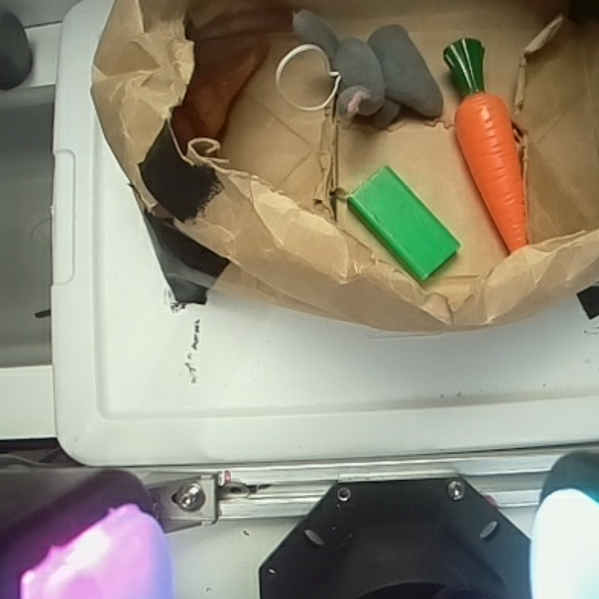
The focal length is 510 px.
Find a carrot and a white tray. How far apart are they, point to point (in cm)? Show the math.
Carrot: at (495, 159), depth ≈ 26.7 cm
White tray: at (388, 385), depth ≈ 28.8 cm
Offset across the image ≈ 13.5 cm
Depth offset = 28.8 - 26.7 = 2.1 cm
Straight-line distance = √(offset across the image² + depth offset²) = √(13.5² + 2.1²) = 13.7 cm
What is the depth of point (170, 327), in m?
0.295
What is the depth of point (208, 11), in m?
0.287
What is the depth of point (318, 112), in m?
0.296
